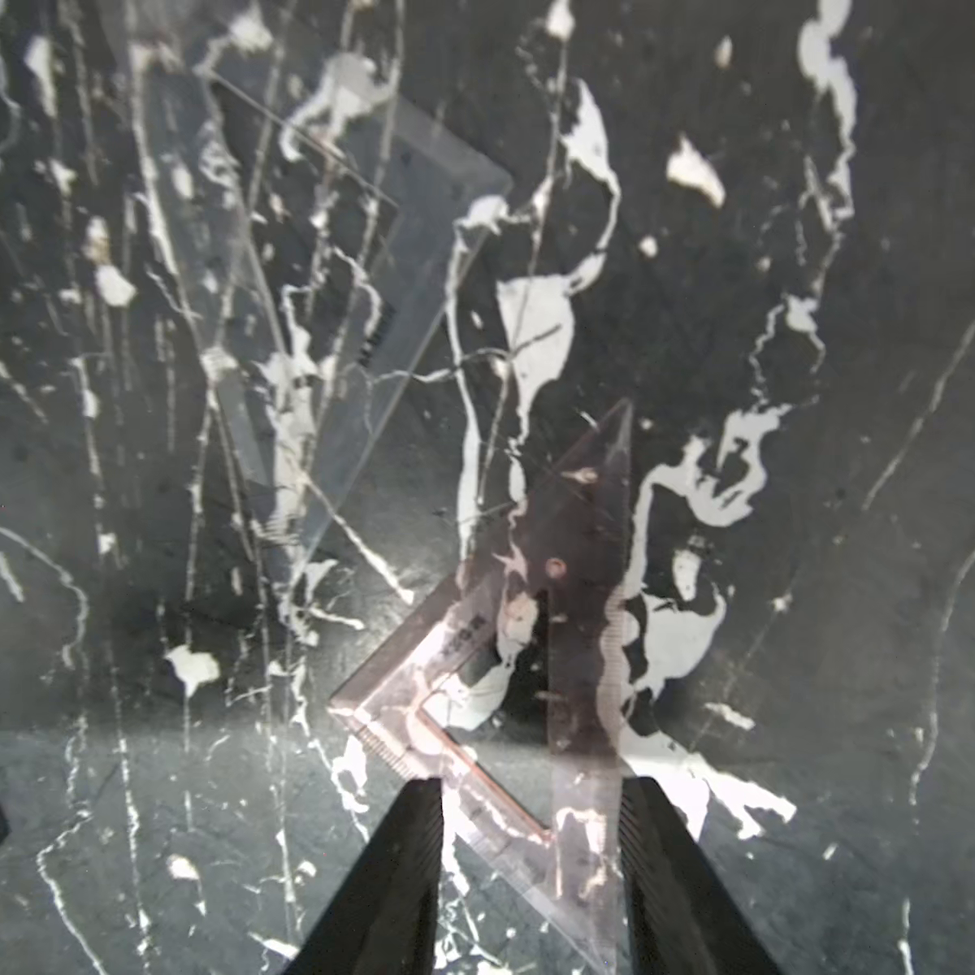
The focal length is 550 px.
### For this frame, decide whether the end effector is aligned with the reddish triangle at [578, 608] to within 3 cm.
Yes.

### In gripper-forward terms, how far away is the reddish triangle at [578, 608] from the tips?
2.8 cm.

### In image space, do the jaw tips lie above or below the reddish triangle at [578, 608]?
Below.

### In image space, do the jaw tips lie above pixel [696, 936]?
Yes.

